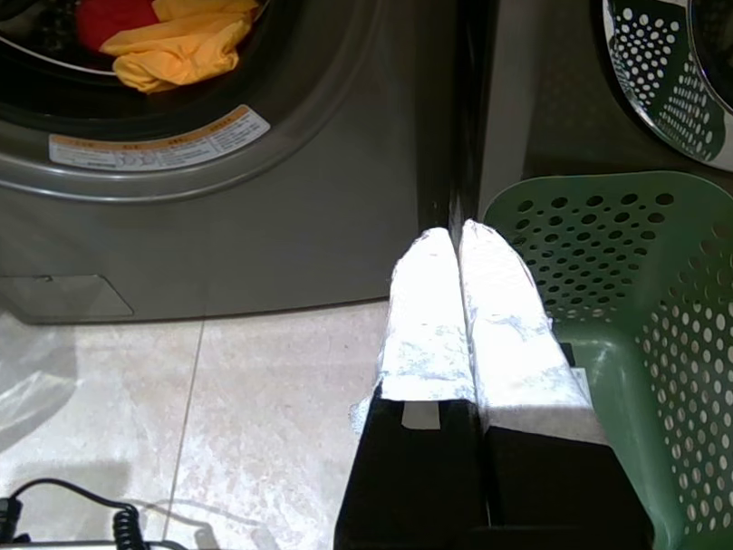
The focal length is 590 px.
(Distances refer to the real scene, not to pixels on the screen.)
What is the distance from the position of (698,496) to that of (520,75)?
1.693ft

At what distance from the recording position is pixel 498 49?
1.745ft

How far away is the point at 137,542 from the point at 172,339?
43.5cm

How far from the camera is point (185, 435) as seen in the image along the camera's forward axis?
0.825m

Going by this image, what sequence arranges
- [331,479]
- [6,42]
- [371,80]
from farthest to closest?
[331,479], [6,42], [371,80]

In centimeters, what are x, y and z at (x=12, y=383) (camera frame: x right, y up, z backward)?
(-51.6, -15.9, -89.2)

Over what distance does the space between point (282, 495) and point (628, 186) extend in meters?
0.568

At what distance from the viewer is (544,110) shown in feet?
1.860

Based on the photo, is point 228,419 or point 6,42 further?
point 228,419

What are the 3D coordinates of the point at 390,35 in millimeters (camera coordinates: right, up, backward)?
(22, 214, -521)

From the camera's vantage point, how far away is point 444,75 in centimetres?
57.8

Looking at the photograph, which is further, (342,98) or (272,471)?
(272,471)

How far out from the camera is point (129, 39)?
65.3 cm

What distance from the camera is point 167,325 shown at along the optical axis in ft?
3.023

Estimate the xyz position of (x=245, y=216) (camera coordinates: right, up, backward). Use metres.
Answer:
(-0.142, 0.071, -0.712)

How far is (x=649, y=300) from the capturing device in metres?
0.737

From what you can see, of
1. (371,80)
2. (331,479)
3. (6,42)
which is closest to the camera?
(371,80)

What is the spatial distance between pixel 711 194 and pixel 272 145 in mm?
472

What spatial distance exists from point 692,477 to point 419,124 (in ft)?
1.697

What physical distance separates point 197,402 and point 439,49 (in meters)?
0.583

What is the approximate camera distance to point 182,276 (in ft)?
2.665

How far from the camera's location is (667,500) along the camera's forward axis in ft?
2.297

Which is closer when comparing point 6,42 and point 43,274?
point 6,42
